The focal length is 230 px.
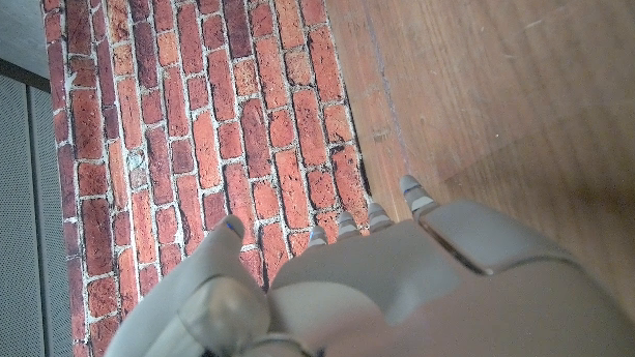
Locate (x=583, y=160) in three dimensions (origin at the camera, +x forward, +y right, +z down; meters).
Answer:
(0.090, 0.101, -0.006)

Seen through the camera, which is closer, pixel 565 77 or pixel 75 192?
pixel 565 77

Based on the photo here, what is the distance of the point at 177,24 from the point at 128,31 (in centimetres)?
14.9

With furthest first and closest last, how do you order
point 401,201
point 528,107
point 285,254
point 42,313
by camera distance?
point 42,313
point 285,254
point 401,201
point 528,107

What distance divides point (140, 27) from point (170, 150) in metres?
0.34

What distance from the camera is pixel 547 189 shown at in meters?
0.11

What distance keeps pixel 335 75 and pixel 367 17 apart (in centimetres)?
27.8

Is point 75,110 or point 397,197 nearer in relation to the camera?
point 397,197

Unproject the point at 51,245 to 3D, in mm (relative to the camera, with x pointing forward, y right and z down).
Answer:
(1039, -1234, 287)

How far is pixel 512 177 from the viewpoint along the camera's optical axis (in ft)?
0.41

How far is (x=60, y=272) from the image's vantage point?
1.03 m

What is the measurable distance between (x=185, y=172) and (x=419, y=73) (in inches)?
22.74

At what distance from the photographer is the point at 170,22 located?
0.64 m

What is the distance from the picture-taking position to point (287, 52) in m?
0.59

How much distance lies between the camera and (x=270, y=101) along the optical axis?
58.3 cm

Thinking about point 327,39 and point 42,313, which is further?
point 42,313

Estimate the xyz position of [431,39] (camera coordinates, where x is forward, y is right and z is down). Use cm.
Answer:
(17.2, 8.3, -9.3)

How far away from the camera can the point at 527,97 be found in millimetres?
107

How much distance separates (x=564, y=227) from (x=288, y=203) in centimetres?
48.6

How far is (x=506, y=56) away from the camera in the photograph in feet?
0.37

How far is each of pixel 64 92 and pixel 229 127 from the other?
1.584 feet

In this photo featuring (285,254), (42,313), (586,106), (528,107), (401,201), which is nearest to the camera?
(586,106)

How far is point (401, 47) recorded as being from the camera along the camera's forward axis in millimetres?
222
